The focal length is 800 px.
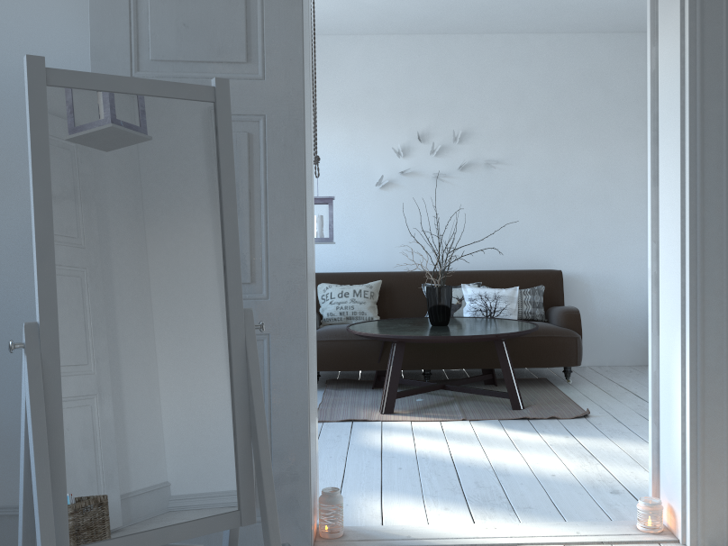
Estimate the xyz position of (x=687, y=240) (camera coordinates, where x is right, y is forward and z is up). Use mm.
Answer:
(1104, 2679, 112)

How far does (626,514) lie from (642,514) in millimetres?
235

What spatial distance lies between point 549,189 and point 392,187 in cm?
132

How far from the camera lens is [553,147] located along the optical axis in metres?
6.66

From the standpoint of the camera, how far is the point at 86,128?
74.1 inches

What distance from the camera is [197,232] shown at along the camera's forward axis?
2016mm

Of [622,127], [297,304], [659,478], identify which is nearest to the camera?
[297,304]

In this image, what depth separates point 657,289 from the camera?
2.98 meters

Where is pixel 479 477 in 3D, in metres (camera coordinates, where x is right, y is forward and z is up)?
(0.52, 3.59, -0.93)

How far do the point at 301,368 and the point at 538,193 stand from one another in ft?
14.6

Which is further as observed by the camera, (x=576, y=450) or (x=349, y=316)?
(x=349, y=316)

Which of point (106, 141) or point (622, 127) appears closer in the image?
point (106, 141)

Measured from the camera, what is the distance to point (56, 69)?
1849 mm

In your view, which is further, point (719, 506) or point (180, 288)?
point (719, 506)

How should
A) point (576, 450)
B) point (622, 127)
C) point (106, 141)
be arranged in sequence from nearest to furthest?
point (106, 141) < point (576, 450) < point (622, 127)

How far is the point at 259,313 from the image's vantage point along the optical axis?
2.64 meters

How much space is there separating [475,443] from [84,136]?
2906 mm

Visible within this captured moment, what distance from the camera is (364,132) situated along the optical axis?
6.69 m

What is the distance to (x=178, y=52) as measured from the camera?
2.58 meters

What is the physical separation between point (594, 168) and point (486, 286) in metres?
1.38

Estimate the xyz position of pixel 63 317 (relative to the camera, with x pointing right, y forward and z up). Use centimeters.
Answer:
(-67, 182, -10)

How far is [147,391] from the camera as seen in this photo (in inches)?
75.4

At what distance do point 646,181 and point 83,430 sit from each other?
580cm
